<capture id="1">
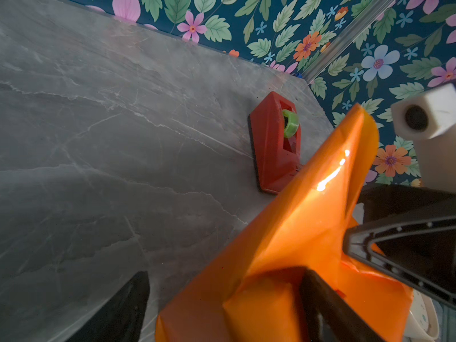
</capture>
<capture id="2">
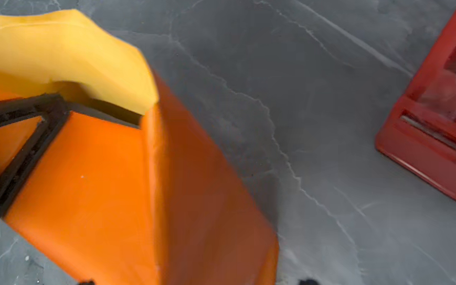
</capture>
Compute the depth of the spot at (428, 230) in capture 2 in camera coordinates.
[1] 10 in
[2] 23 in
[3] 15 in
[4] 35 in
[1]
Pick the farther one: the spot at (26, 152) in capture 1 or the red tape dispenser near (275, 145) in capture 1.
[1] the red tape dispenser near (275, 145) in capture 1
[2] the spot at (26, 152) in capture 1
[1]
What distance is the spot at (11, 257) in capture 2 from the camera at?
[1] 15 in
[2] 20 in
[1]
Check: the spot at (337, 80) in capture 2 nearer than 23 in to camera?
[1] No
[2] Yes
[2]
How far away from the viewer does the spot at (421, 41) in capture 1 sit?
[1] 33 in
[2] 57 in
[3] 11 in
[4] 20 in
[4]
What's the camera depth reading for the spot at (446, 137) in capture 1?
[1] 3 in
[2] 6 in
[2]
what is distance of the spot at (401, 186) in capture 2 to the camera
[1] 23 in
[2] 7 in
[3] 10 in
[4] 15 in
[3]
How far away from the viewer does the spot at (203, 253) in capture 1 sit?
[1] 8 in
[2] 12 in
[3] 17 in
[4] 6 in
[1]
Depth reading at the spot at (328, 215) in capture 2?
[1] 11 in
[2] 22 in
[1]
